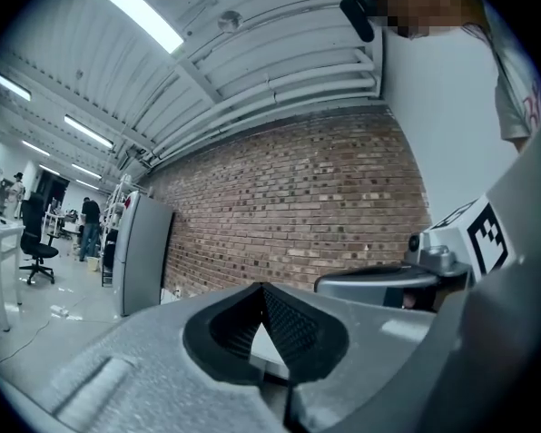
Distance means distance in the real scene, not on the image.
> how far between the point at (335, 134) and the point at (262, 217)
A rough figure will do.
about 1.02 m
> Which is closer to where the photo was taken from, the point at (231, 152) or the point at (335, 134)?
the point at (335, 134)
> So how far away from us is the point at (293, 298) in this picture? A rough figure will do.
about 0.08 m
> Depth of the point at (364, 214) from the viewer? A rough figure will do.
about 0.87 m
